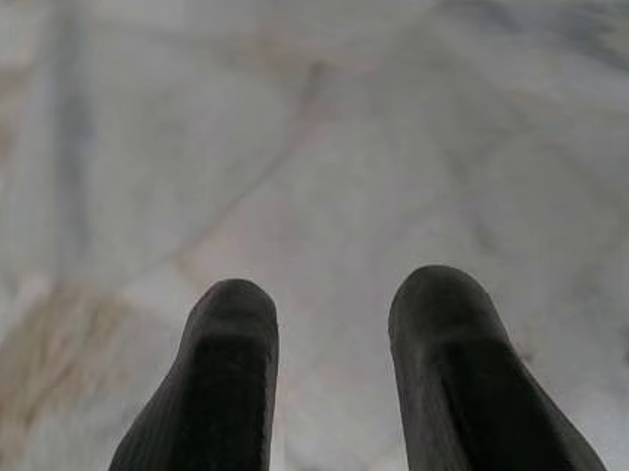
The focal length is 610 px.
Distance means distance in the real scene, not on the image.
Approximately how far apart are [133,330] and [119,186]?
0.171 meters

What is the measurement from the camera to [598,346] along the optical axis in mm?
612

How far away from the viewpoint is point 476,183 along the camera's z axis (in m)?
0.647

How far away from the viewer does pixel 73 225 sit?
28.31 inches

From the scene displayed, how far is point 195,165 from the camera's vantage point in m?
0.696

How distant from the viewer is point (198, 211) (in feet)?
2.252

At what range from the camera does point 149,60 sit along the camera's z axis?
759 millimetres

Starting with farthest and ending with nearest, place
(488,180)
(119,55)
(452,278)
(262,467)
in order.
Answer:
(119,55) → (488,180) → (452,278) → (262,467)

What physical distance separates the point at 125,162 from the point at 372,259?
31.5cm

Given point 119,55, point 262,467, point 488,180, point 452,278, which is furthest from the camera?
point 119,55

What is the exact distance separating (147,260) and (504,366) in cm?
65.5

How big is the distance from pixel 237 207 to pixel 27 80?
366mm

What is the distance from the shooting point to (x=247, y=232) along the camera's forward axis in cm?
67.5

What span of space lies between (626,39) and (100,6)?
0.637 meters

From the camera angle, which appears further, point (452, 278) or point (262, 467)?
point (452, 278)

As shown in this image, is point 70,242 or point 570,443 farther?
point 70,242

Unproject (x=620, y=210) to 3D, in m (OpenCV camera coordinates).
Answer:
(0.310, -0.025, 0.623)

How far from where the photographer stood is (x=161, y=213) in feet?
2.277

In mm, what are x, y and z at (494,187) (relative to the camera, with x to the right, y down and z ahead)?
(188, -49, 644)

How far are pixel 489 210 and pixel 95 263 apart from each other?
448 mm

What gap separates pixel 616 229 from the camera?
622 millimetres

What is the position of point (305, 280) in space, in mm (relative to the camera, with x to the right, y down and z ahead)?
(-10, 50, 662)

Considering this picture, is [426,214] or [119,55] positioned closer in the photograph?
[426,214]
